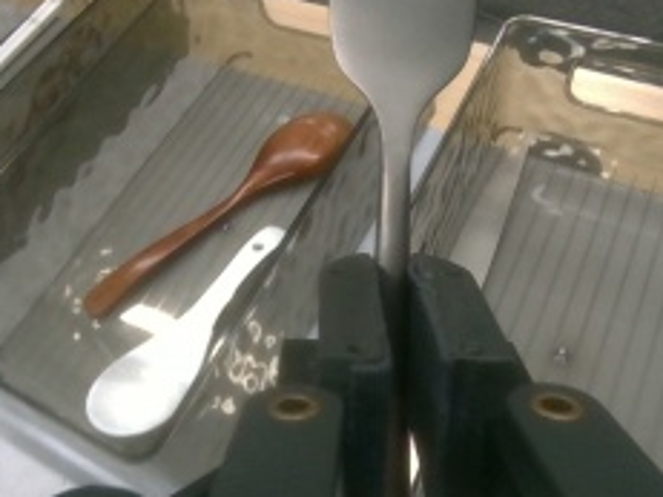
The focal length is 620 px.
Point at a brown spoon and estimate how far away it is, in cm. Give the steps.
Position in the image: (299, 153)
Endpoints: (96, 285), (345, 120)
Size in pixels = √((345 - 96)² + (285 - 120)²) = 299 px
Actual size ≈ 16.7 cm
Distance = focal length · actual size / size in pixels = 620 · 16.7 / 299 = 34.6 cm
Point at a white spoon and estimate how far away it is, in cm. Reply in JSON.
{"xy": [139, 389], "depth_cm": 28.8}
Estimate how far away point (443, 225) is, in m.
0.317
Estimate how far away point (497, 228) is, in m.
0.328
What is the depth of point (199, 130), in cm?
39.0
